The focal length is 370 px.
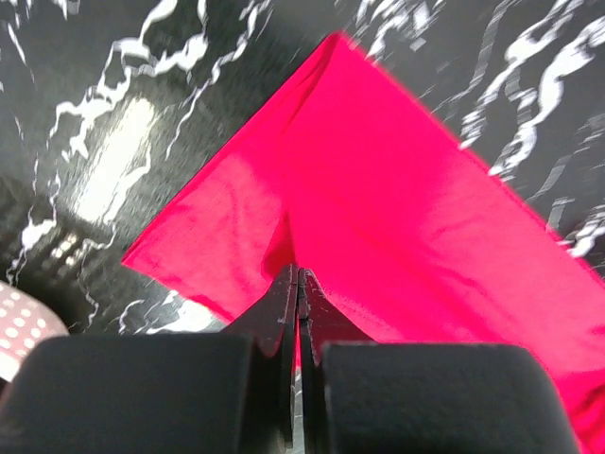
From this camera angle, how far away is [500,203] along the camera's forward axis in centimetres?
31.7

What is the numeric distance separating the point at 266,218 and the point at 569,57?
267 mm

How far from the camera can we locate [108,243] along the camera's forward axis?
0.262m

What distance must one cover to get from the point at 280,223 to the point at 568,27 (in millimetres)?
263

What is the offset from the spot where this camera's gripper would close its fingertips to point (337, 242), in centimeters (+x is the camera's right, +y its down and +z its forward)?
(2.9, -1.0, 14.9)

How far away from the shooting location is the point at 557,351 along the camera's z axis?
0.404 meters

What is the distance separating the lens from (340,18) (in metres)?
0.241

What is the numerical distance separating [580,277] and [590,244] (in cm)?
3.6

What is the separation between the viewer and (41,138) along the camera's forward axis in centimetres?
23.0

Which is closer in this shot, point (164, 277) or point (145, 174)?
point (145, 174)

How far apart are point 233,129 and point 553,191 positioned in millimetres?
284

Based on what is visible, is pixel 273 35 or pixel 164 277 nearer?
pixel 273 35

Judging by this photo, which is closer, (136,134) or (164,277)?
(136,134)

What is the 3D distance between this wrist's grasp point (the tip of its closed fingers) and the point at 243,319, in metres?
0.058

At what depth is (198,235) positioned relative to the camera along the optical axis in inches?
10.75

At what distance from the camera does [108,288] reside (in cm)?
27.4

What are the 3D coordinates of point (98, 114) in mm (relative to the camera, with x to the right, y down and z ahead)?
(-130, -73, 232)

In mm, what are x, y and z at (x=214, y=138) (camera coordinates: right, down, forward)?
(-61, -63, 252)

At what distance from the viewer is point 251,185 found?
0.878 feet

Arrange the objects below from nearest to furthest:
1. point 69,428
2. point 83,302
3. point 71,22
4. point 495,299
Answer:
1. point 69,428
2. point 71,22
3. point 83,302
4. point 495,299

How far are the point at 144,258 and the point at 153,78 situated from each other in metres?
0.125

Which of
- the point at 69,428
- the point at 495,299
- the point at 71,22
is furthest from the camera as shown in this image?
the point at 495,299

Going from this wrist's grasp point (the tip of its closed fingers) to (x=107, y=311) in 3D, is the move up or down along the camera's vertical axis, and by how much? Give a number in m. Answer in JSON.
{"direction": "down", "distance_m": 0.043}

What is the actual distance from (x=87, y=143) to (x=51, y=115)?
0.97 inches

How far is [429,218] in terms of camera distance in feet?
1.001

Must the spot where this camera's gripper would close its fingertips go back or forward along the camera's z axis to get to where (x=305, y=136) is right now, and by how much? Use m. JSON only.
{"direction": "forward", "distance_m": 0.113}

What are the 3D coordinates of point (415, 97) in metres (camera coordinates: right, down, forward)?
(0.082, -0.098, 0.270)
